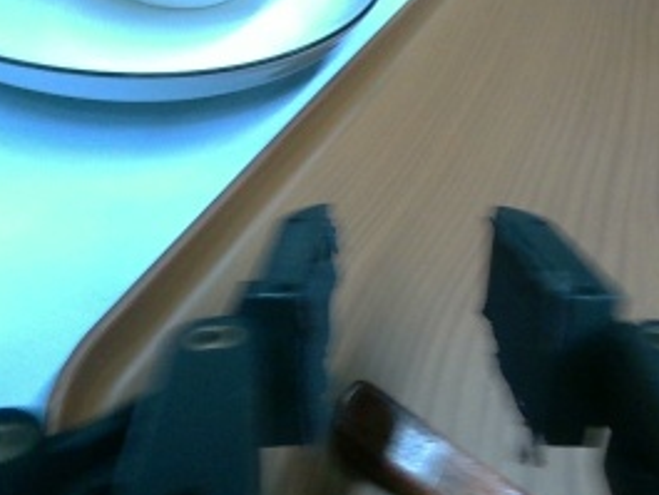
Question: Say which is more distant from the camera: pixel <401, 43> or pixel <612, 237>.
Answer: Pixel <401, 43>.

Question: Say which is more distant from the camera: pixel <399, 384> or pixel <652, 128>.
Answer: Pixel <652, 128>.

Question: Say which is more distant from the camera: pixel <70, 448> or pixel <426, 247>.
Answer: Pixel <426, 247>.

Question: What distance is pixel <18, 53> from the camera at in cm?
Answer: Approximately 16.4 cm.

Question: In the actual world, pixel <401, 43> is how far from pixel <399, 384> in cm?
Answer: Approximately 13.4 cm.

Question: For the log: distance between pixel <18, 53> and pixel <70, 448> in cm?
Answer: Approximately 14.5 cm.

